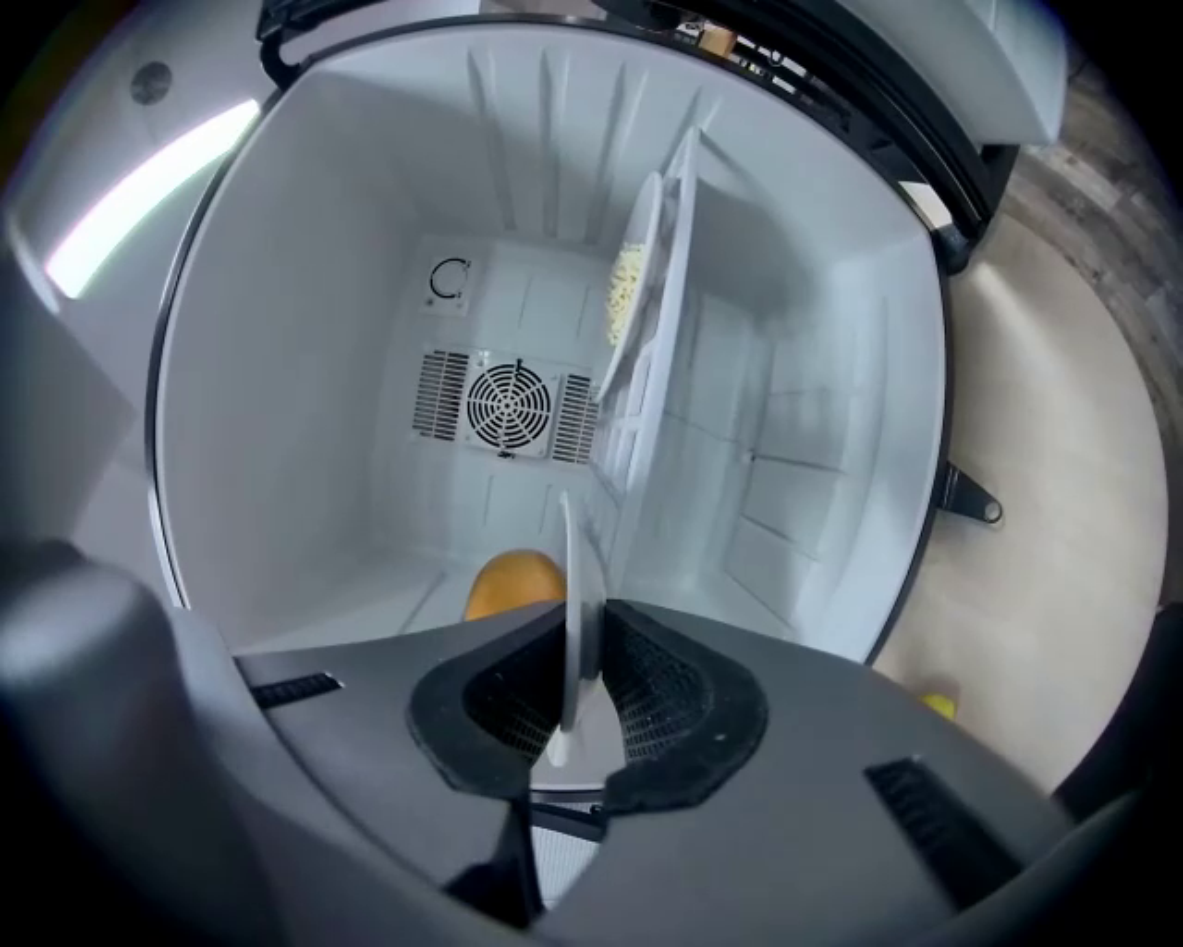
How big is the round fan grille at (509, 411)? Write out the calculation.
Actual size ≈ 7.9 cm
Endpoints: (509, 365), (509, 448)
Apparent size = 448 - 365 = 83 px
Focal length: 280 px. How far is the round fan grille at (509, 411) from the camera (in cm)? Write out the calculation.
Distance = focal length × actual size / apparent size = 280 × 7.9 / 83 = 26.7 cm
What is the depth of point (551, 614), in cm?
9.1
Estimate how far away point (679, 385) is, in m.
0.272
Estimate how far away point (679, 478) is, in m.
0.288
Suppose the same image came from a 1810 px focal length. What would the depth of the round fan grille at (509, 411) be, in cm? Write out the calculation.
Distance = focal length × actual size / apparent size = 1810 × 7.9 / 83 = 172.3 cm
